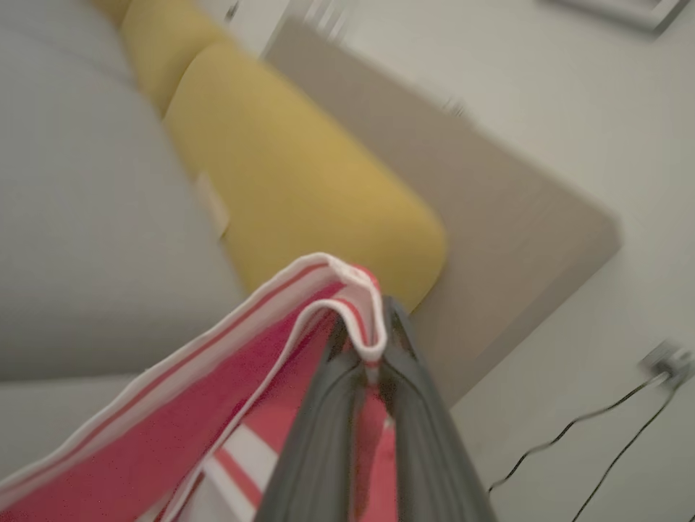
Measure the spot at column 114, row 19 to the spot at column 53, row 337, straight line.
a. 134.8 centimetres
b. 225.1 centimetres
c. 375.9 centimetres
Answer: b. 225.1 centimetres
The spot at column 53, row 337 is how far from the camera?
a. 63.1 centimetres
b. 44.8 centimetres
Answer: b. 44.8 centimetres
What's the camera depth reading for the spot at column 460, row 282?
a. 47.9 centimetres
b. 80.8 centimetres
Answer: b. 80.8 centimetres
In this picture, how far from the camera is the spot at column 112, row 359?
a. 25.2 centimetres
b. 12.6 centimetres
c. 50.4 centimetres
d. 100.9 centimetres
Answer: c. 50.4 centimetres
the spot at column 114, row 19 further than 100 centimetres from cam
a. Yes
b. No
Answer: a. Yes
